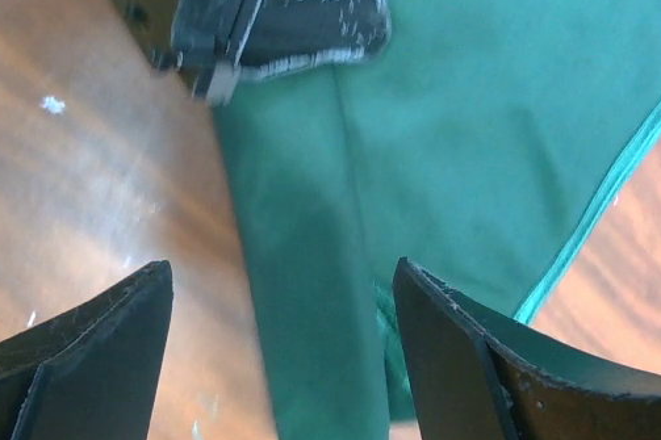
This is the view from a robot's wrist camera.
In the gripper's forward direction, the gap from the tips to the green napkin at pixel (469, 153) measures 7.3 centimeters.
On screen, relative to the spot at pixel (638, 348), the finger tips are higher.
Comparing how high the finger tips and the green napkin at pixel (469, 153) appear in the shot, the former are lower.
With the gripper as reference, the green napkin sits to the right.
